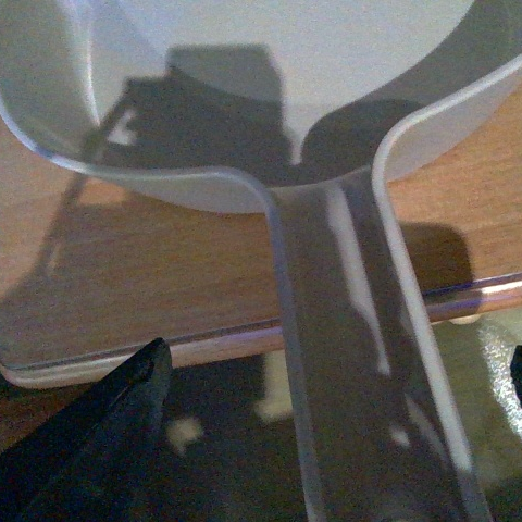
- Relative to the gripper's current aim, how far over and up or down is the handle at (383, 448)? Answer in a sentence.
- Jog 0.8 cm right and 0.5 cm down.
- From this vantage point, how far off is the handle at (383, 448)? Tell me briefly.
- About 8.6 cm.
